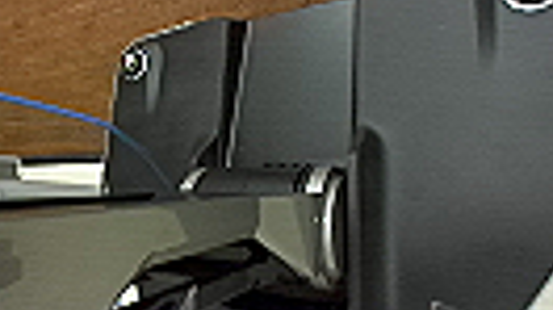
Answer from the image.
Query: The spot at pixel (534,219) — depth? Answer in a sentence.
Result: The range from the camera to the spot at pixel (534,219) is 37.6 centimetres.
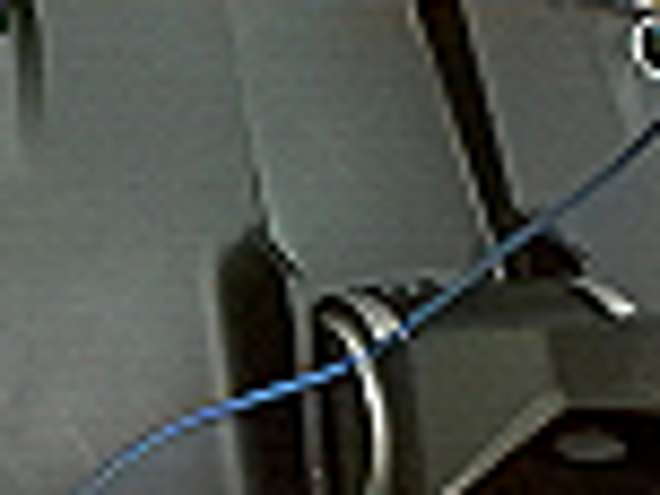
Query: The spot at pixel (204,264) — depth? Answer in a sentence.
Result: The range from the camera to the spot at pixel (204,264) is 46.3 centimetres.
